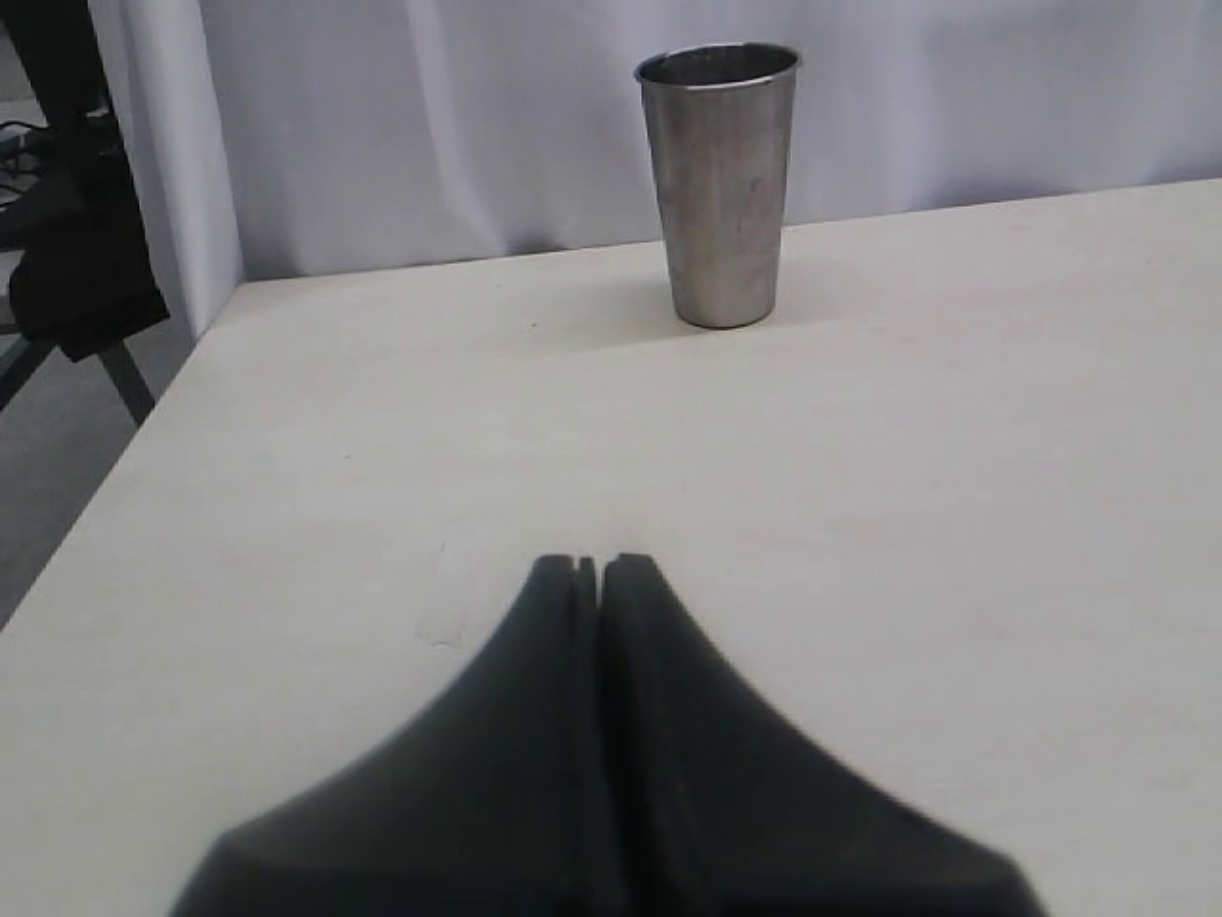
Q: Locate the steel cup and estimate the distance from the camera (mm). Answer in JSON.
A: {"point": [720, 182], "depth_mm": 497}
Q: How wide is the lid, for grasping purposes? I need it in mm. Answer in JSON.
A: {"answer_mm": null}
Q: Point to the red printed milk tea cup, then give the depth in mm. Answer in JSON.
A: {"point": null, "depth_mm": null}
